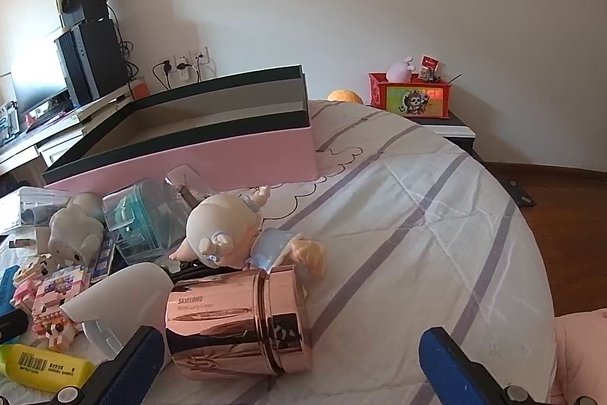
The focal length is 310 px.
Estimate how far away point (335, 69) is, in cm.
121.7
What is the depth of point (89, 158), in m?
0.230
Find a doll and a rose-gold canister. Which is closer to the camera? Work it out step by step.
Doll: at (222, 229), depth ≈ 14.9 cm
Rose-gold canister: at (241, 323), depth ≈ 10.4 cm
Depths: 10.4 < 14.9
Closer to the camera: rose-gold canister
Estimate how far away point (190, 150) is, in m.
0.225
